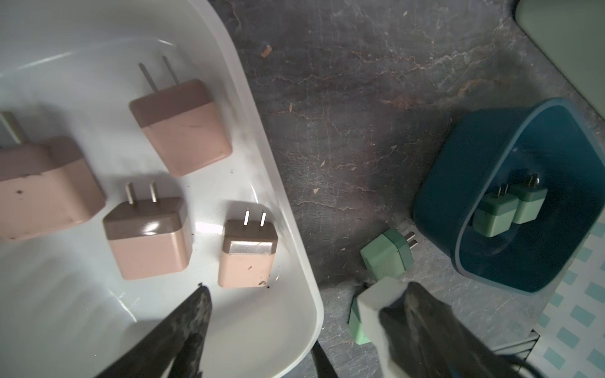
[request] Specify the displacement of the fingertips to the white tray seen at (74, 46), resolved along the gripper's left-right, up-down and forward-back axes.
[reply] left: 12.9 cm / up: 9.9 cm / forward: 7.5 cm
